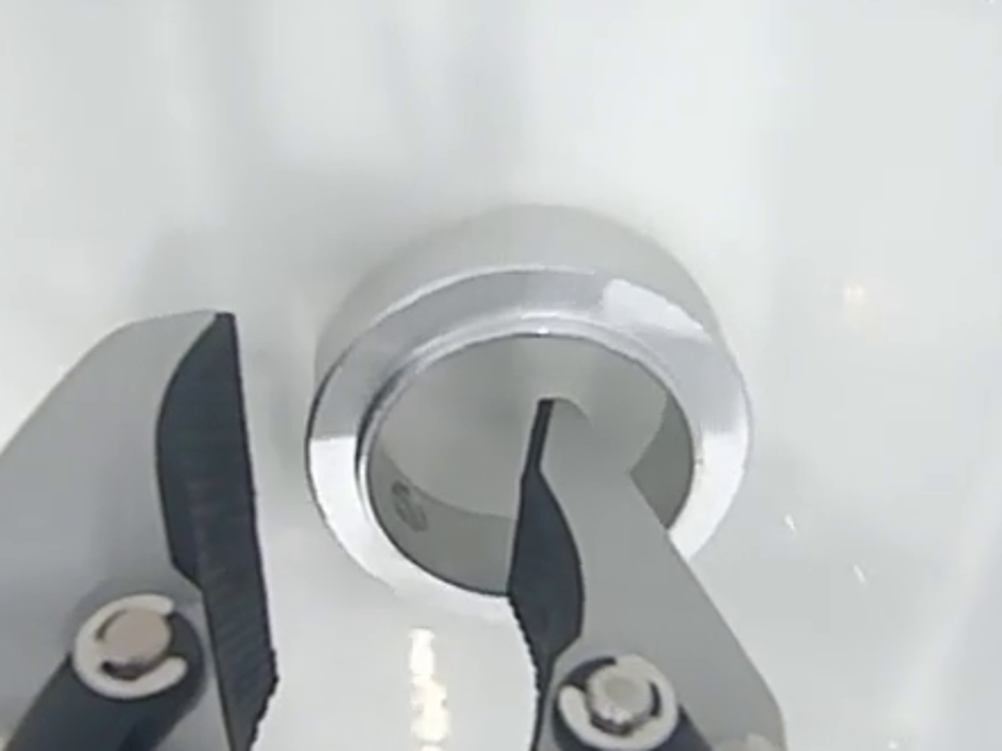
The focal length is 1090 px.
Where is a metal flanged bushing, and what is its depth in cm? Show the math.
Location: (508, 316)
Opposite edges: (307, 449), (726, 350)
Apparent size = √((726 − 307)² + (449 − 350)²) = 431 px
Physical size ≈ 4.8 cm
Depth = focal length × physical size / apparent size = 1090 × 4.8 / 431 = 12.1 cm
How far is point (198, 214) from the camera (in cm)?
12.1
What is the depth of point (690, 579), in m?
0.104
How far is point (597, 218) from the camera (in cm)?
11.9
